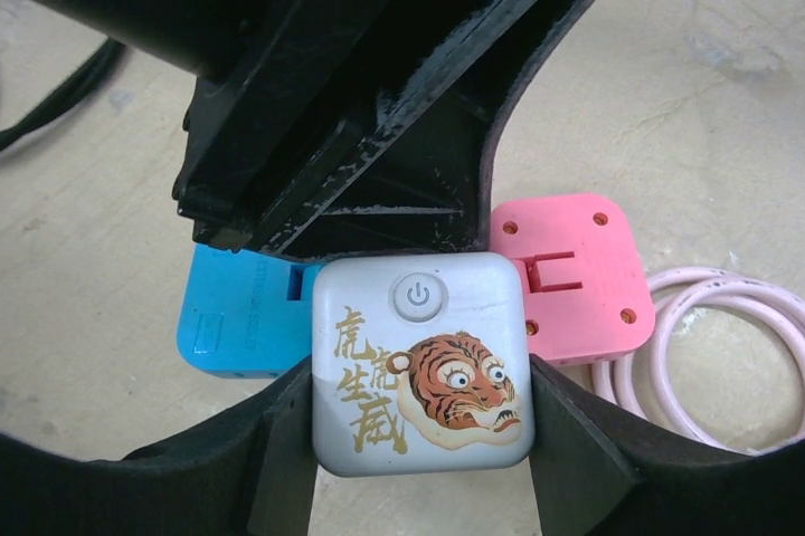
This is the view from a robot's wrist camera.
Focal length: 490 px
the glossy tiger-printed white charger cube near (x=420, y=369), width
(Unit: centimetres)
Around 5.4cm.
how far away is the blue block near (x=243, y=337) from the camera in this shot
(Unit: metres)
Around 0.164m.
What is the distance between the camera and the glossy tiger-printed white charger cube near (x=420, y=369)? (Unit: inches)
Around 4.7in.
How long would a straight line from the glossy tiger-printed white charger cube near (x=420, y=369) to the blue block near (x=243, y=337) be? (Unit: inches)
Around 3.0in.
